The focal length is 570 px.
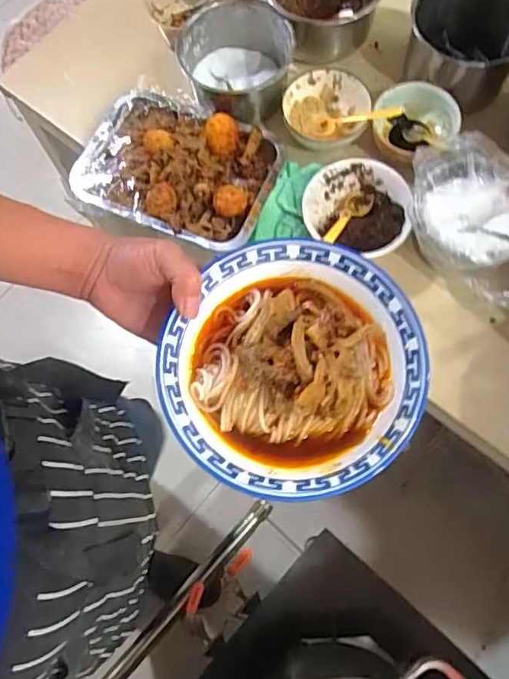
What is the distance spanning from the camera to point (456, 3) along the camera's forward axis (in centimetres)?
77.9

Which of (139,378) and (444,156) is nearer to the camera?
(444,156)

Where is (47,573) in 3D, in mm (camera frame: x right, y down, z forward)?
(-145, 164, 402)

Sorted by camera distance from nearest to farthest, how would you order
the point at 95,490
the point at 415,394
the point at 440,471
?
the point at 415,394 → the point at 95,490 → the point at 440,471

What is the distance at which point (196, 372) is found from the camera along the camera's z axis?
442mm

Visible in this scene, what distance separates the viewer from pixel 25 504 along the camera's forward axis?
39.5 centimetres

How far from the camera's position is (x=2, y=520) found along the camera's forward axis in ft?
1.236

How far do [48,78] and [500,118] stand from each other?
0.642 m

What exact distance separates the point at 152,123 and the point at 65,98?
14.9 cm

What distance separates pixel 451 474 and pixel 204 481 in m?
0.574

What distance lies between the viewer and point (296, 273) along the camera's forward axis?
46.5 centimetres

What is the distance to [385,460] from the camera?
15.76 inches

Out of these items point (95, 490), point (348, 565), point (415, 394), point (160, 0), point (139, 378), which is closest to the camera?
point (415, 394)

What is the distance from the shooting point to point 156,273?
1.454 ft

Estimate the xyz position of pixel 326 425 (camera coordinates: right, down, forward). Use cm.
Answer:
(5.4, 6.5, 43.1)

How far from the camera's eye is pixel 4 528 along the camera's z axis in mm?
376

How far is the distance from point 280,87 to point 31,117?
39.0 centimetres

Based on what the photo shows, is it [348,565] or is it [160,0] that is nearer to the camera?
[160,0]

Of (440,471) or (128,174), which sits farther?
(440,471)

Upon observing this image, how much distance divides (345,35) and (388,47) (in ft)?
0.250

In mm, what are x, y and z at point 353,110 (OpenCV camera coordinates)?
(133, -307, 771)

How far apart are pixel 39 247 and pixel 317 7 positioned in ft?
2.062

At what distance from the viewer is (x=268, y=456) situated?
429mm
